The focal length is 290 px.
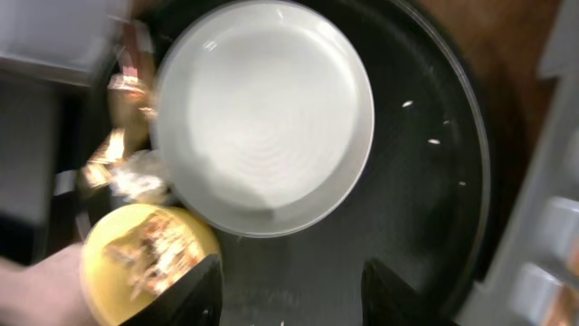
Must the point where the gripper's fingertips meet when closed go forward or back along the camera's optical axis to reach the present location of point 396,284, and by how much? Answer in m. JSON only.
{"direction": "back", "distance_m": 0.022}

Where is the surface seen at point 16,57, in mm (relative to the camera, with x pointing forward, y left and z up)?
(317, 294, 113)

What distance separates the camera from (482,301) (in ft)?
0.644

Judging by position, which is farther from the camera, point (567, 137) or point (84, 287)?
point (84, 287)

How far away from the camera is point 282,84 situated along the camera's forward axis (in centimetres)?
25.1

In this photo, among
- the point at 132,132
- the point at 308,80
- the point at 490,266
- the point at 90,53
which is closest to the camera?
the point at 490,266

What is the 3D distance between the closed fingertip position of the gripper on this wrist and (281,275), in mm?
181

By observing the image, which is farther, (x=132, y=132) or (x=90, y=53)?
(x=90, y=53)

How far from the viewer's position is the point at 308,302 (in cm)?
25.8

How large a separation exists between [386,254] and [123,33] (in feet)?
0.935

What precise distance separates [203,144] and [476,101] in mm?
222

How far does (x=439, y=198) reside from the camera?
228mm

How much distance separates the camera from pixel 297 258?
0.258 meters

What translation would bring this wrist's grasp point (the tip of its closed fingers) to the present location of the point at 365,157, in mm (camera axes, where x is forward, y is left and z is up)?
(135, -62, 39)

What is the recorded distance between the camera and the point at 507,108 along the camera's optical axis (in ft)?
0.703

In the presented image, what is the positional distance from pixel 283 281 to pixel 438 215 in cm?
14.2

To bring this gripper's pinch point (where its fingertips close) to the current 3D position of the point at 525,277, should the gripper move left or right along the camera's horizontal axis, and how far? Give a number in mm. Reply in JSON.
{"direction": "right", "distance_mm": 137}

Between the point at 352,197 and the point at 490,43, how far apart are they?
6.10 inches

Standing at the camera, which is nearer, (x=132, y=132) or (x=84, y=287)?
(x=132, y=132)

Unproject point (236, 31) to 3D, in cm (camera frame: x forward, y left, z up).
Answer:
(25.5, 4.4, 11.4)

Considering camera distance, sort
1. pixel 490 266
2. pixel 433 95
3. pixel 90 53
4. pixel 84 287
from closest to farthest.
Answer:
pixel 490 266 < pixel 433 95 < pixel 90 53 < pixel 84 287

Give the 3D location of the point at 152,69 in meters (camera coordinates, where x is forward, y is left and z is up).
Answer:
(0.259, 0.119, 0.082)

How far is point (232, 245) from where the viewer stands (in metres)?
0.272

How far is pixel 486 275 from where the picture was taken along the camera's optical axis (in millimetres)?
202

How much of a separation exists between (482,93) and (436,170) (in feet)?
0.206

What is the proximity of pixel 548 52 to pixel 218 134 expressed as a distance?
25.9 cm

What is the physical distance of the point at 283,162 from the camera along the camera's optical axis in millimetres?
255
